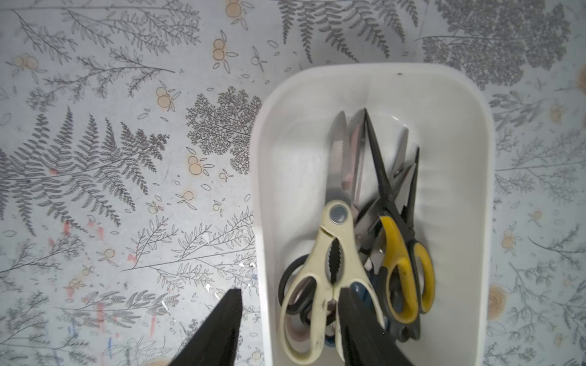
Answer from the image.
forward distance from the fingertips along the gripper's axis to the scissors @ (336, 227) (cm)	7.4
left or right from the jaws to the scissors @ (336, 227)	right
